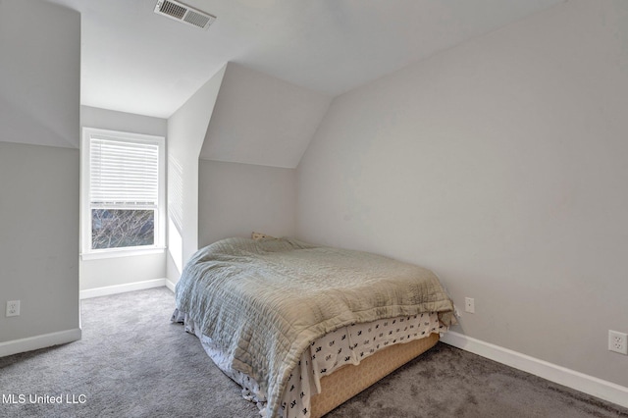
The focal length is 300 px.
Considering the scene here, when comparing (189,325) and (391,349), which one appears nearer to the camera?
(391,349)

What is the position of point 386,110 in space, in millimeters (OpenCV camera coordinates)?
(706, -966, 2957)

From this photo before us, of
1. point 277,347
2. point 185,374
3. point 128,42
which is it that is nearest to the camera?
point 277,347

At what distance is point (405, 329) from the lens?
2.07 m

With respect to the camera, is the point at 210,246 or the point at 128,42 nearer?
the point at 128,42

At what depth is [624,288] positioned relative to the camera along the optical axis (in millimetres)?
1704

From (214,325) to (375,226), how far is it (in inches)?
68.2

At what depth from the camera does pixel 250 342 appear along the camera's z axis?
1.71m

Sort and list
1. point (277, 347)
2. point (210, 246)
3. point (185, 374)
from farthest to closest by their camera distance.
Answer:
point (210, 246) → point (185, 374) → point (277, 347)

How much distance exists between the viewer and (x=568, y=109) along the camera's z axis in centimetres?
189

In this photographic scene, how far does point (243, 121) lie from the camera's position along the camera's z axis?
3221 millimetres

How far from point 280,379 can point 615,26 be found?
8.66ft

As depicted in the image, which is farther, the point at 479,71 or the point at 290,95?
the point at 290,95

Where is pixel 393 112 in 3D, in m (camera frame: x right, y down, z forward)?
(0.76, -0.92, 2.88)

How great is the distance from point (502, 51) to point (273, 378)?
102 inches

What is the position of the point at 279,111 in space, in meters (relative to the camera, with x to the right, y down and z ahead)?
(-0.38, -1.08, 3.33)

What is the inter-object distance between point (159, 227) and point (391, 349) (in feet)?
11.2

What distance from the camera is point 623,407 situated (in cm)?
167

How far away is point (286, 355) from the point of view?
144 cm

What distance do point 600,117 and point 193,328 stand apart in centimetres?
318

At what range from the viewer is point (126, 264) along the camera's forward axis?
12.5 feet

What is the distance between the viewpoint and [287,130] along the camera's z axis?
3.57 meters

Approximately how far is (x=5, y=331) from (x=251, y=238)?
2.05 m
